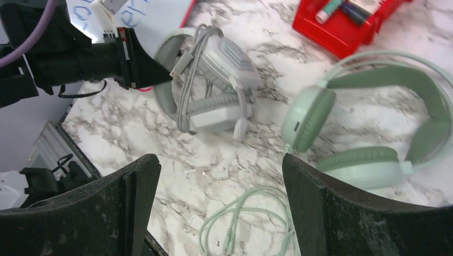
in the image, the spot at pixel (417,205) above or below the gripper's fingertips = below
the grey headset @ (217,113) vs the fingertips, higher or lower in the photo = higher
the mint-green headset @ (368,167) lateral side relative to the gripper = right
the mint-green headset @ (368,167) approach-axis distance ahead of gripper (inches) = 2.2
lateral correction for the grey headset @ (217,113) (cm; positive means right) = -1.0
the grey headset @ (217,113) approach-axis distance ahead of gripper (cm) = 16.8
